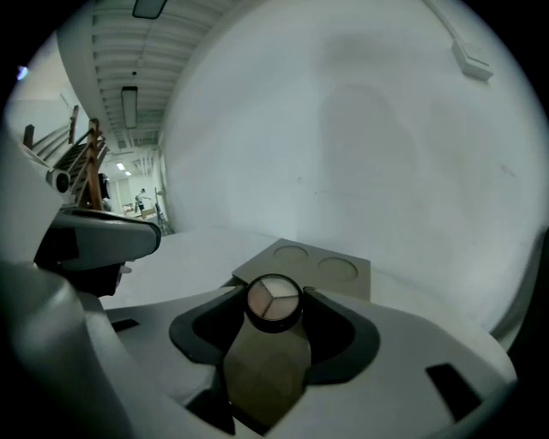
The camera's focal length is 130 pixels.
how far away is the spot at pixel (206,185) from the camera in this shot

812 mm

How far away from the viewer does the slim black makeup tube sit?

I can't answer that: there isn't a slim black makeup tube in the photo.

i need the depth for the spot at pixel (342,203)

325 mm

